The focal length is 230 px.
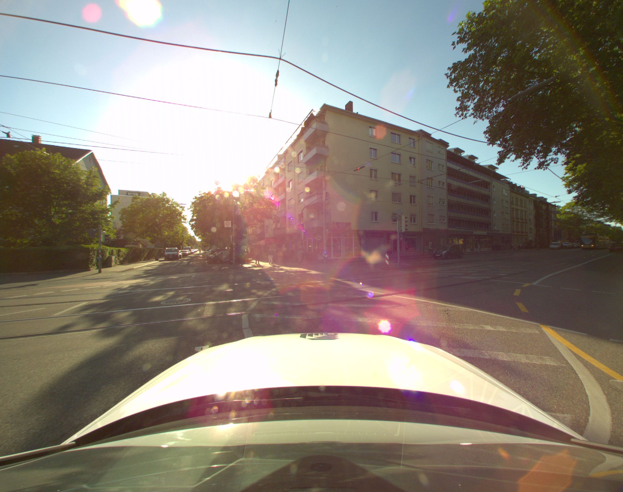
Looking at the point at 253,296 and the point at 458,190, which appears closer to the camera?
the point at 253,296

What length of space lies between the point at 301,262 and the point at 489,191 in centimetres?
4779

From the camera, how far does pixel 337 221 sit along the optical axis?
89.8 feet

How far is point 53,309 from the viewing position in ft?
21.5

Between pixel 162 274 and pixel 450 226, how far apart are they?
40.3m

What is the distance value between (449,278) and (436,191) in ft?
99.1

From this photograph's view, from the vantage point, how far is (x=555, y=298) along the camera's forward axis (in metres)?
6.75

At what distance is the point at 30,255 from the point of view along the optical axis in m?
16.1

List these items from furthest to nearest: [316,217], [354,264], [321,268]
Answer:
[316,217] → [354,264] → [321,268]

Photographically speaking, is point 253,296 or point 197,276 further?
point 197,276

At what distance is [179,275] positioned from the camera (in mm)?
15085

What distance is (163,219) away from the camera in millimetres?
51614

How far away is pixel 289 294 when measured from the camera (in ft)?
25.8

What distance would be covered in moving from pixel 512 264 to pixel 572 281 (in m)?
8.01

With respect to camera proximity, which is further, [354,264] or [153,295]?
[354,264]

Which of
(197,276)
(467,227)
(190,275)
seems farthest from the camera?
(467,227)

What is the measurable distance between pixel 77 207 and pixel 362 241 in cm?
2912

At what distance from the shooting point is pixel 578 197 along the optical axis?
45200 millimetres

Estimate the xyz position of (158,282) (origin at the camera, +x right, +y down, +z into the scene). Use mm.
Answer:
(-7788, 1857, 11542)

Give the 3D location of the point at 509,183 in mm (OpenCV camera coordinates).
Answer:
(46592, -14386, 55973)

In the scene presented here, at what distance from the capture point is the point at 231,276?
13478mm

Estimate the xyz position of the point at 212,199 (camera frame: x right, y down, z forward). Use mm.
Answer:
(-10049, -4353, 22687)

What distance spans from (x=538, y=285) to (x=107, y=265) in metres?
30.6
